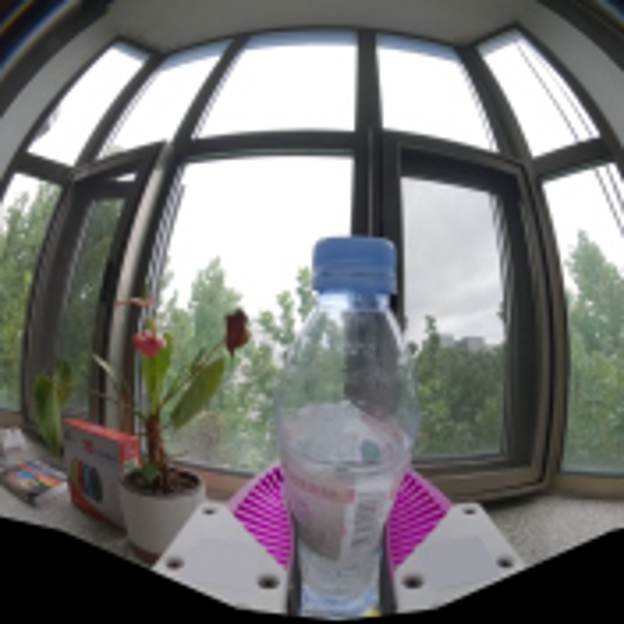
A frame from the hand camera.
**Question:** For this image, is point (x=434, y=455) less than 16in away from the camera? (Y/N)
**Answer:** N

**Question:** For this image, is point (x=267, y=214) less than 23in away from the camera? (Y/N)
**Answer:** N

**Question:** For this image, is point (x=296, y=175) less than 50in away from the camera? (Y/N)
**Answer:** Y

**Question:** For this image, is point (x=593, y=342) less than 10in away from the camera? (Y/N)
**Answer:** N

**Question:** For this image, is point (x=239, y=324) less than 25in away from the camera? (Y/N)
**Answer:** Y

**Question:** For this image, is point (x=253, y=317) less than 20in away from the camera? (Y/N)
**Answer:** N

